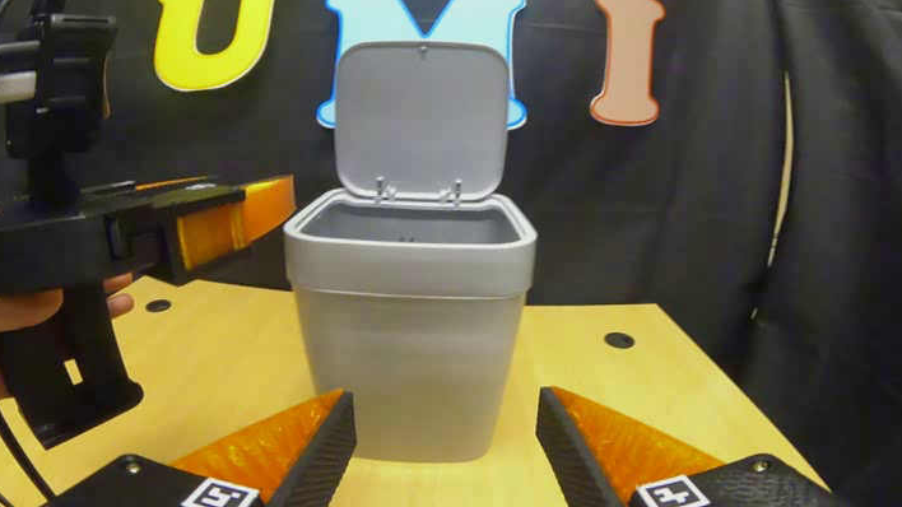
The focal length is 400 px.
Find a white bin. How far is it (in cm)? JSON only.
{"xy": [422, 120], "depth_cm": 44.2}
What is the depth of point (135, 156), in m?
0.66
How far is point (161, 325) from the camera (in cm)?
56.4
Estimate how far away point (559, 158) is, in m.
0.69
